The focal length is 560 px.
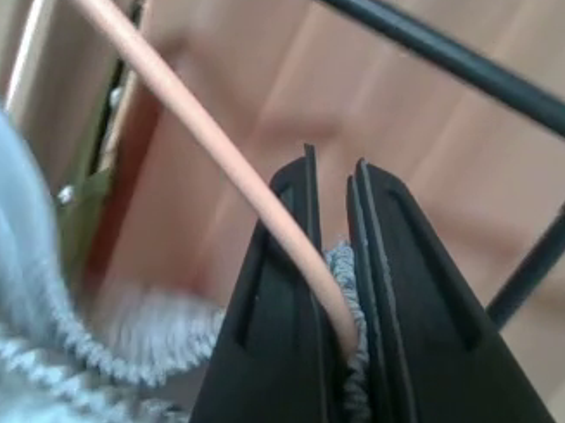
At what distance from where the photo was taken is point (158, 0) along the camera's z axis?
1.728 ft

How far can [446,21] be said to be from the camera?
1.592 feet

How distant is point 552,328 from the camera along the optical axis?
2.173ft

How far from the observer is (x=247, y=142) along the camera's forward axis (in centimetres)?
58.5

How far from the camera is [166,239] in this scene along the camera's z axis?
2.232ft

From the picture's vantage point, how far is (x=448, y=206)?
593mm

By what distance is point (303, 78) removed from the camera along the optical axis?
0.540m

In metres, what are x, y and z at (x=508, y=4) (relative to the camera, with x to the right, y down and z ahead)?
(0.194, -0.178, 0.472)

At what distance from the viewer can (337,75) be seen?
53.2 cm

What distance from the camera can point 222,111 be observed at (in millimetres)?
571

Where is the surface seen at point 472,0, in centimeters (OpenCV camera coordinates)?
(16.3, -18.2, 47.5)
